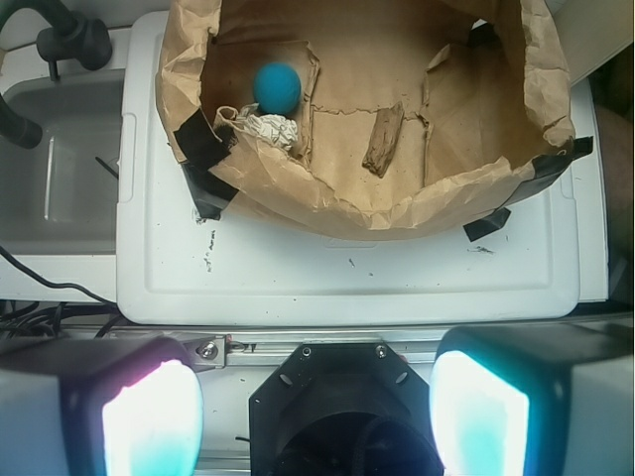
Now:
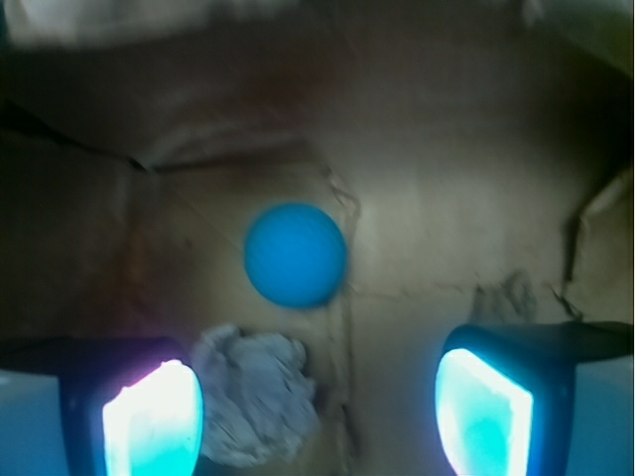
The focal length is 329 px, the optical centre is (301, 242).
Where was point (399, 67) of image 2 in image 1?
[341, 1]
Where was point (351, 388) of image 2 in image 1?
[312, 157]
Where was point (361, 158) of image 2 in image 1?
[323, 46]
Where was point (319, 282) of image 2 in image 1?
[300, 84]
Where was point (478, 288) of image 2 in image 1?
[378, 110]
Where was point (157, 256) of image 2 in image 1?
[212, 87]
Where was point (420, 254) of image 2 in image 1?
[350, 93]
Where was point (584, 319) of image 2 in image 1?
[432, 129]
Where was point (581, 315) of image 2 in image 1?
[431, 127]
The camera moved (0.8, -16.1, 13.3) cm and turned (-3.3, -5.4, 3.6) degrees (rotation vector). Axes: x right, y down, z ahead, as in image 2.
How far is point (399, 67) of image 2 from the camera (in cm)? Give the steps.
Same point in image 1: (341, 1)
Lens distortion: too large to triangulate
Depth by eye ≈ 12.4 cm
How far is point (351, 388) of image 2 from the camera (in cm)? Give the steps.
Same point in image 1: (312, 157)
Lens distortion: small
With the camera's turn undone = (312, 157) rotated by (3.3, 5.4, -3.6) degrees = (338, 134)
Parallax in y = 134 − 388 = -254 px
Pixels from centre = 134 − 242 = -108 px
Depth = (focal length × move down − pixels from centre × move ahead) / parallax = (329 × (-16.1) − (-108) × 13.3) / (-254) = (-5296.9 − (-1436.4)) / (-254) = -3860.5 / (-254) = 15.2 cm
